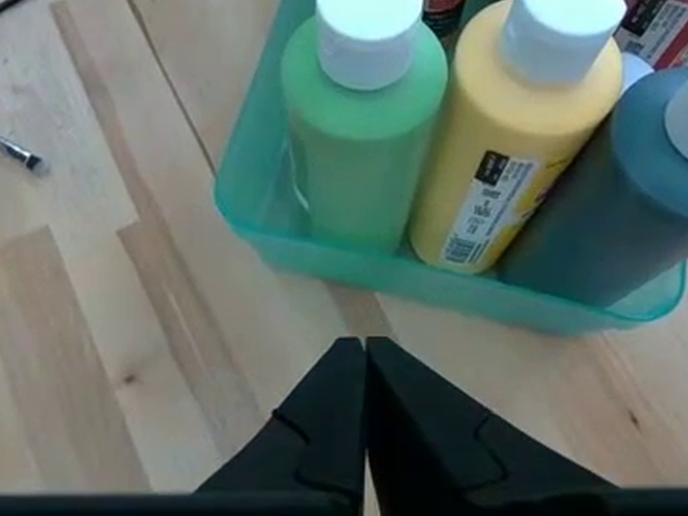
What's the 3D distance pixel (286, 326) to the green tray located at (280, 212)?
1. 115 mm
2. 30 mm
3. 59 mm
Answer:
3
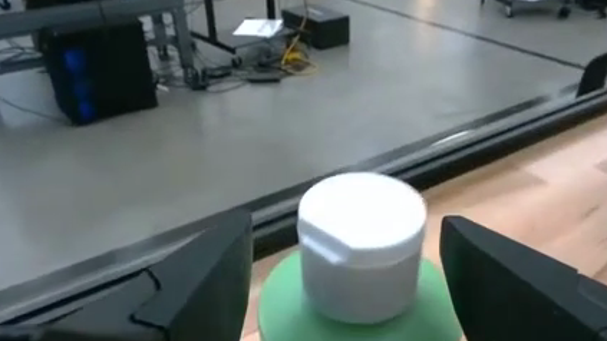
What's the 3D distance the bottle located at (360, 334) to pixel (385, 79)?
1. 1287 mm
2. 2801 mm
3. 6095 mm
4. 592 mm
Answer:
2
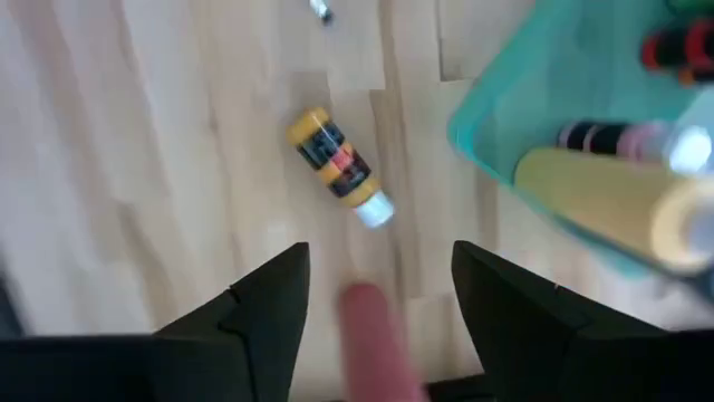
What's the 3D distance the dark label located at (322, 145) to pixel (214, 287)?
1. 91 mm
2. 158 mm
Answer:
2
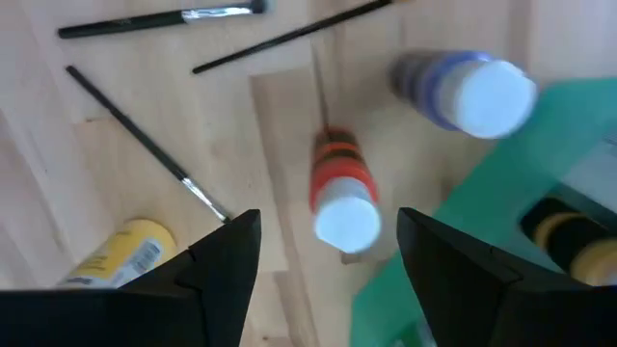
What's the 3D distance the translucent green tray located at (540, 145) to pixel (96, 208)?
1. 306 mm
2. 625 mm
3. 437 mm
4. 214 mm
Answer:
1
